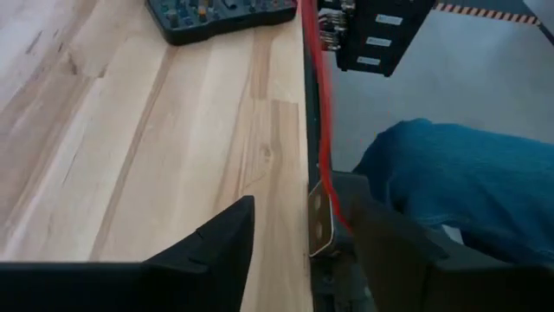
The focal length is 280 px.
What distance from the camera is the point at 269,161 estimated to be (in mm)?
227

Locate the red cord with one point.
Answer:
(322, 113)

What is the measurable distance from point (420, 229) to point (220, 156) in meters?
0.173

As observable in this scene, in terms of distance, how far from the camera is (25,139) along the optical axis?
0.686ft

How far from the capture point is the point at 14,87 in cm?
23.3

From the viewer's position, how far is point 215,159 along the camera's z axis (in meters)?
0.221

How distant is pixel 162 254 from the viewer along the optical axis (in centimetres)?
6.1

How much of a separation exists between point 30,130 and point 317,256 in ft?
0.767

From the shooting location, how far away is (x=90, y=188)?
196mm

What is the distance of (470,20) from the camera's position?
6.273 ft

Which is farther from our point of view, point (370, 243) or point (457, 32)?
point (457, 32)

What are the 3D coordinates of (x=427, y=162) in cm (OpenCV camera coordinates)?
(20.3, 0.5, 38.4)

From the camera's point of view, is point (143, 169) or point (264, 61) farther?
point (264, 61)

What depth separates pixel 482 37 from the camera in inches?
71.28

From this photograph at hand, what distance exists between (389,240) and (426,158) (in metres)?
0.355

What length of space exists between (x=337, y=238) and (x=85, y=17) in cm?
33.6

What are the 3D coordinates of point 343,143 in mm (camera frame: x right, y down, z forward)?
(270, -65, 1187)

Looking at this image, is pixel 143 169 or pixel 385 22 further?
pixel 385 22
